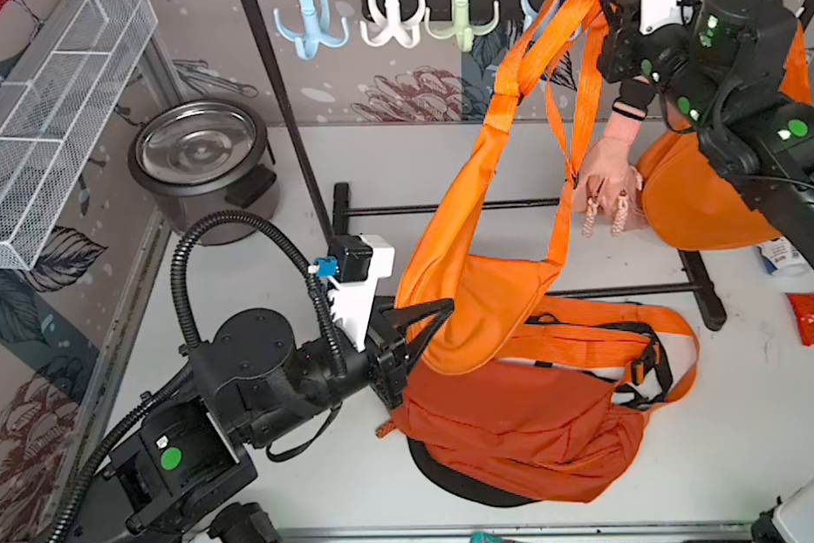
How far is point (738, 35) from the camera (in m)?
0.47
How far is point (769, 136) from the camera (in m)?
0.49
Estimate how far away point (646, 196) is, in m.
0.91
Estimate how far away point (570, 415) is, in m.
0.81
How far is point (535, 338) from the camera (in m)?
0.94
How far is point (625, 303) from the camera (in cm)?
97.5
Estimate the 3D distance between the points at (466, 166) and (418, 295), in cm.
12.5
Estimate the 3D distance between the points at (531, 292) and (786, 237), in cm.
30.3
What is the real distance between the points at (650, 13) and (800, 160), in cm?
18.8
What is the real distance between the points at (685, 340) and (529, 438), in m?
0.30
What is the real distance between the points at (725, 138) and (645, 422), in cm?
49.7
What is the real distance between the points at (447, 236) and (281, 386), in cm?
18.8
